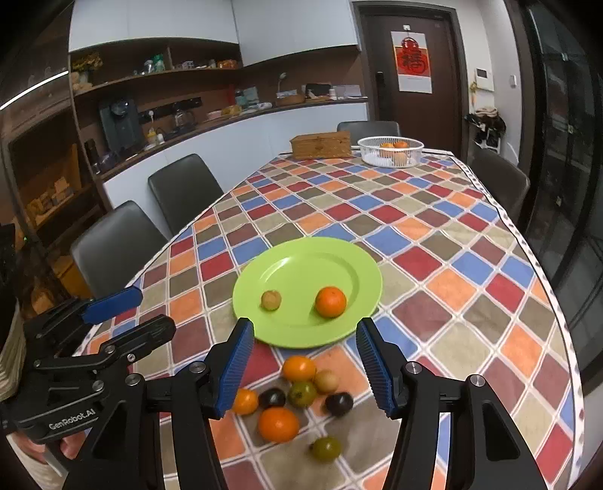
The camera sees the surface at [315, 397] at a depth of 8.2 inches.
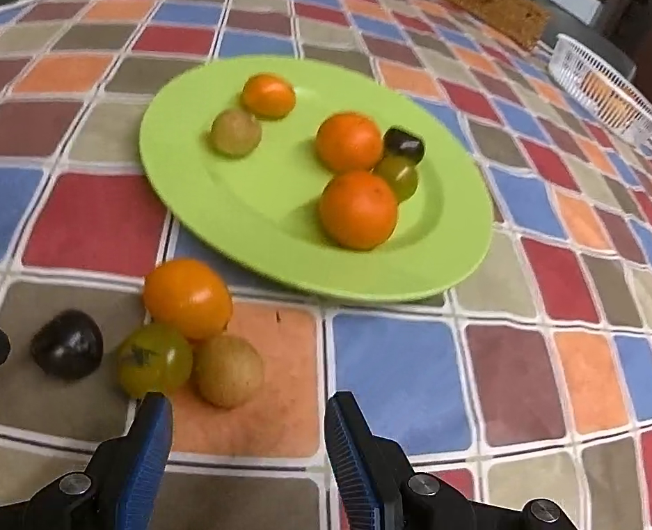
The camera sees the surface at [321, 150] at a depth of 9.9 inches.
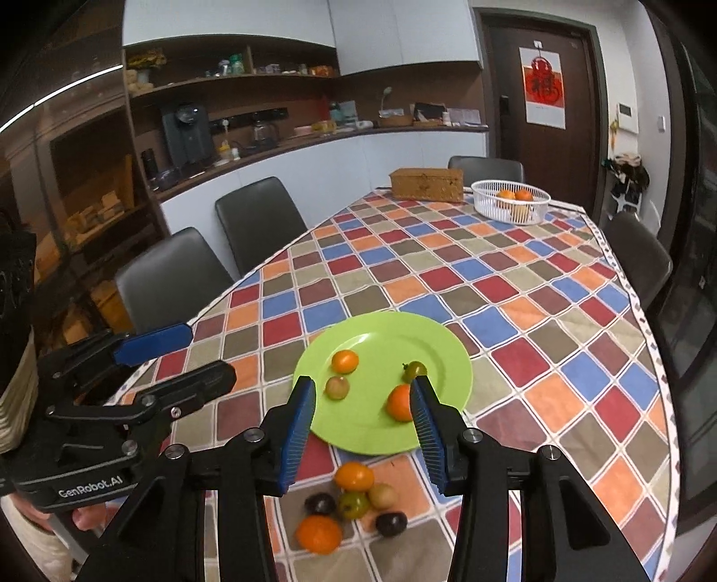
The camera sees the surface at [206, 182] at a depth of 35.5 inches.
